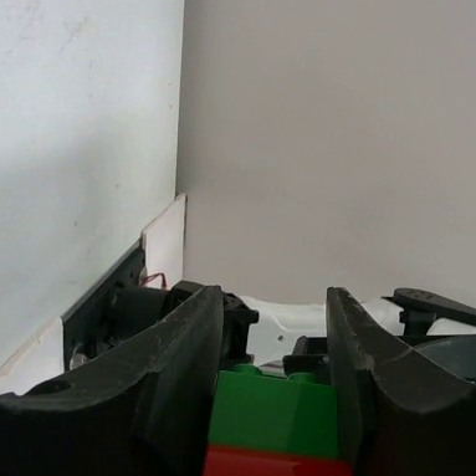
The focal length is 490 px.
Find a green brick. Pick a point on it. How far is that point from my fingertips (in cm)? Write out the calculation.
Where the fingertips would meet: at (280, 296), depth ≈ 14.9 cm
Green brick: at (260, 413), depth ≈ 10.0 cm
Forward = object depth - fingertip depth = 10.0 - 14.9 = -4.9 cm
Right of the fingertips ≈ -0.2 cm
Down from the fingertips ≈ 1.9 cm
Total distance = √(forward² + right² + down²) = √((-4.9)² + (-0.2)² + 1.9²) = 5.3 cm
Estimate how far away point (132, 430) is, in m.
0.066
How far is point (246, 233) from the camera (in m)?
0.792
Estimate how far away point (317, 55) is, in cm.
68.7
